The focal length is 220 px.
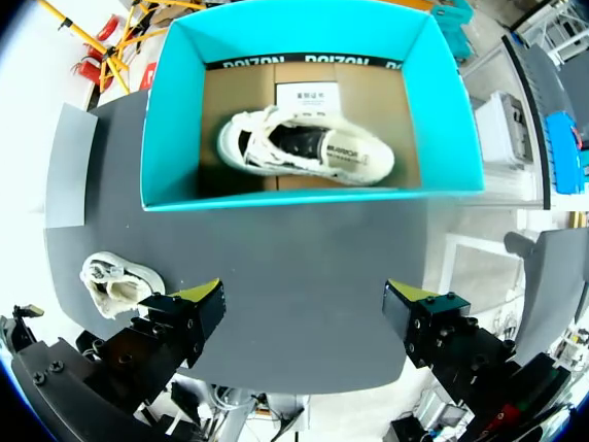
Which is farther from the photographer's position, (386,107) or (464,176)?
(386,107)

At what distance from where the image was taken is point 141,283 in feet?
1.134

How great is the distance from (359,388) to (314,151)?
19.76 inches

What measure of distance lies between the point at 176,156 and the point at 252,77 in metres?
0.200

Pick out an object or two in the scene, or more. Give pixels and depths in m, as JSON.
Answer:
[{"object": "shoebox", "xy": [315, 196], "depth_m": 0.192}, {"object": "boxed shoe", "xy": [305, 148], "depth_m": 0.270}]

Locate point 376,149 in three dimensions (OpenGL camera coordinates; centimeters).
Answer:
(11.8, 10.2, -28.7)

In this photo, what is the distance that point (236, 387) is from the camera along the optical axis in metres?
0.382

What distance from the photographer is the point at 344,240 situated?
349 mm

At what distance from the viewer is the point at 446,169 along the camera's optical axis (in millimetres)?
250

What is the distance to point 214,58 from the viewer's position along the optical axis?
293 millimetres

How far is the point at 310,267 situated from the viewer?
0.354 metres

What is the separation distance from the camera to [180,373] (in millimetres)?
386

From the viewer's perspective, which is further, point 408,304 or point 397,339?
point 397,339

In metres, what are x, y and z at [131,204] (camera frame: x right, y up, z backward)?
(-0.344, 0.029, -0.362)

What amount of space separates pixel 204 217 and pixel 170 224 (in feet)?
0.251

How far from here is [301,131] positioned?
0.933 ft

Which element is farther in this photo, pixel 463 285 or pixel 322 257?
pixel 463 285

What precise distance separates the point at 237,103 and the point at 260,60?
0.093 m
